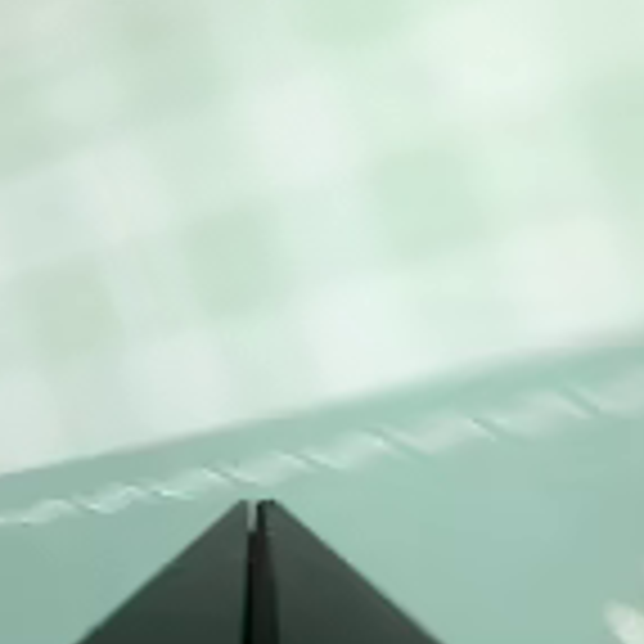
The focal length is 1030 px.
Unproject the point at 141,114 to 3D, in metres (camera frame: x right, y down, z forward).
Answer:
(-0.075, -0.086, 0.426)

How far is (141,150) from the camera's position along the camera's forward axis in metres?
0.427

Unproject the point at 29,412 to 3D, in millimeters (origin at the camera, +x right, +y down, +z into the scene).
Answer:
(-130, 40, 449)

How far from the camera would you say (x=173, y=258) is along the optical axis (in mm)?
427

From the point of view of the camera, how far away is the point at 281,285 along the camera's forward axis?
0.417 metres

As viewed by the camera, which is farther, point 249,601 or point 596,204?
point 596,204

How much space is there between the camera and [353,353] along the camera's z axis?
413mm

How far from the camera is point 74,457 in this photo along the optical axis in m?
0.445

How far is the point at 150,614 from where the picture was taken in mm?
139

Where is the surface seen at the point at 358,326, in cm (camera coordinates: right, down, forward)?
(1.4, 0.2, 41.1)

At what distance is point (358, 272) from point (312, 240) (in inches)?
0.88

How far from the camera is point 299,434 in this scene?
42.0 centimetres

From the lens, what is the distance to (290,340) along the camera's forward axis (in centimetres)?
41.8

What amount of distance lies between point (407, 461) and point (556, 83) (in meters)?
0.154

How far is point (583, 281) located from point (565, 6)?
0.330ft

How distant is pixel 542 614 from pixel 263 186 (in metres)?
0.199

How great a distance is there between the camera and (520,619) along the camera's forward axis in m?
0.403

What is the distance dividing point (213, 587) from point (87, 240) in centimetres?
30.8

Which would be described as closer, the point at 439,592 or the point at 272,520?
the point at 272,520

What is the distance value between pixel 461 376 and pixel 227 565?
0.254 meters
